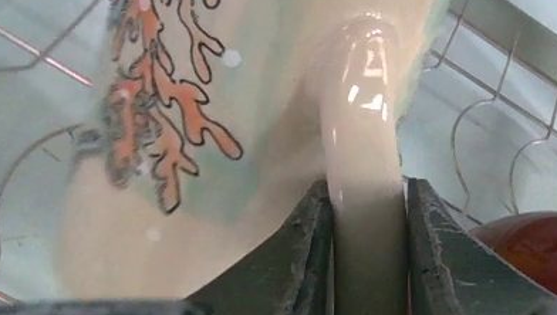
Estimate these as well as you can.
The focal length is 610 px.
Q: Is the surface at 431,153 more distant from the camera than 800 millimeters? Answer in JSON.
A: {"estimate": false}
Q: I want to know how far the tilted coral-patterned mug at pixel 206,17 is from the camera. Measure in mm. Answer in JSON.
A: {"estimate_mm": 134}
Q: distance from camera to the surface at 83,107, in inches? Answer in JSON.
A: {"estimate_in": 11.8}
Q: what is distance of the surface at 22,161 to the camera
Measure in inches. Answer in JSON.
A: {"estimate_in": 11.0}
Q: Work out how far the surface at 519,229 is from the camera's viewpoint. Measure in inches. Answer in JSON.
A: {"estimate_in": 9.0}
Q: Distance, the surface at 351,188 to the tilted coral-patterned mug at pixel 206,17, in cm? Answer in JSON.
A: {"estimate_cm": 4.9}
